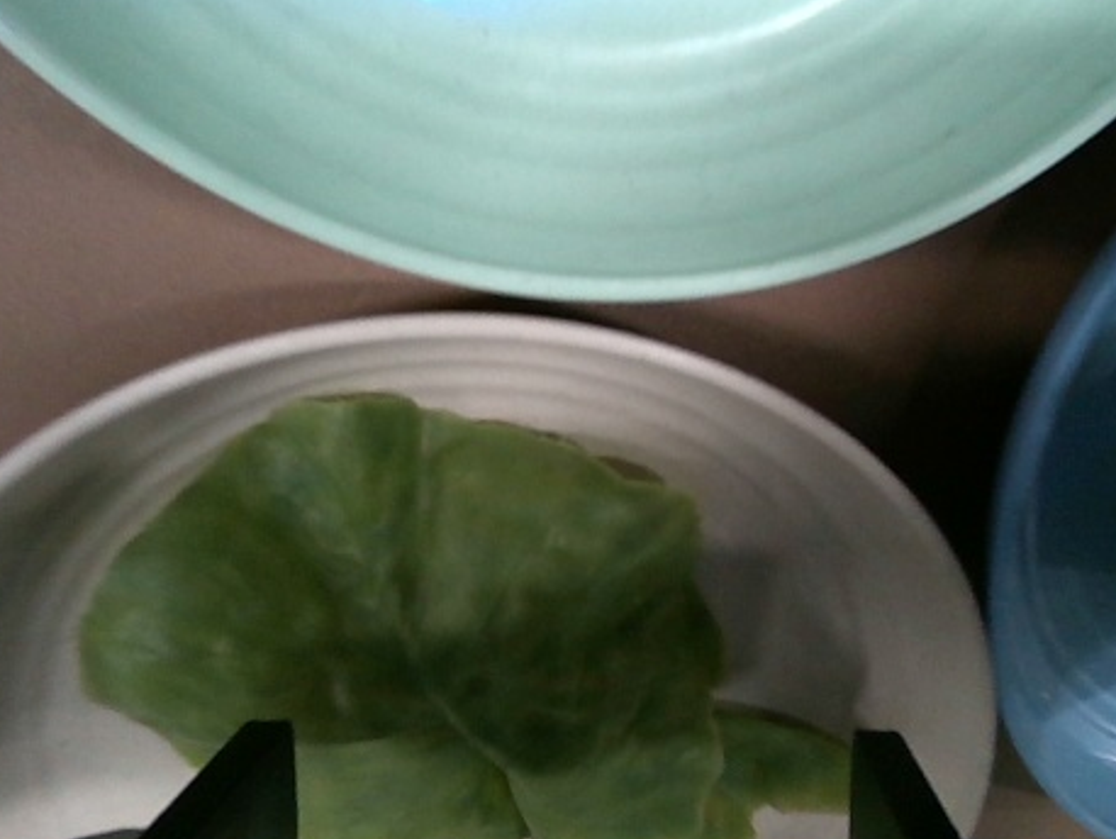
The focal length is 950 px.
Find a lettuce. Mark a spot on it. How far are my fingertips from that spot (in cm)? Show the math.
Where the fingertips would meet: at (574, 775), depth ≈ 16.4 cm
Lettuce: at (471, 615), depth ≈ 15.3 cm
Ahead = object depth − fingertip depth = 15.3 − 16.4 = -1.1 cm
Right of the fingertips ≈ -1.6 cm
Down from the fingertips ≈ -3.0 cm
Distance = √(ahead² + right² + down²) = √((-1.1)² + (-1.6)² + (-3.0)²) = 3.6 cm
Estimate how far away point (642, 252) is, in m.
0.130
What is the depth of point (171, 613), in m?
0.149
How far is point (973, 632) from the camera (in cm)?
16.2
